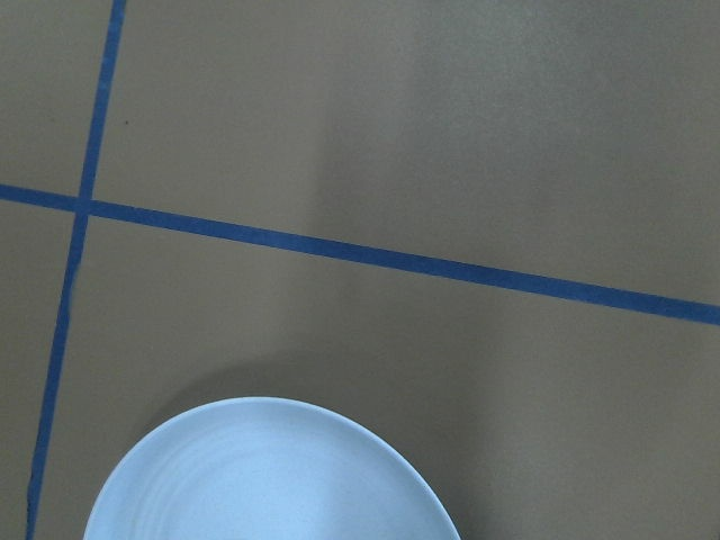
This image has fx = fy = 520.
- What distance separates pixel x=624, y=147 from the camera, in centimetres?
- Somewhere near 27.9 cm.
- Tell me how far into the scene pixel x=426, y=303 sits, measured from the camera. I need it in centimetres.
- Roughly 29.6 cm.
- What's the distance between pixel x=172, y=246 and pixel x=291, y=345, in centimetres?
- Straight line: 9.7 cm.
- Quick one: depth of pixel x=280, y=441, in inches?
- Estimated at 11.9 in.
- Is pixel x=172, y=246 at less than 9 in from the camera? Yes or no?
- no
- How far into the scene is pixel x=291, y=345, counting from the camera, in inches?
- Roughly 12.2 in.
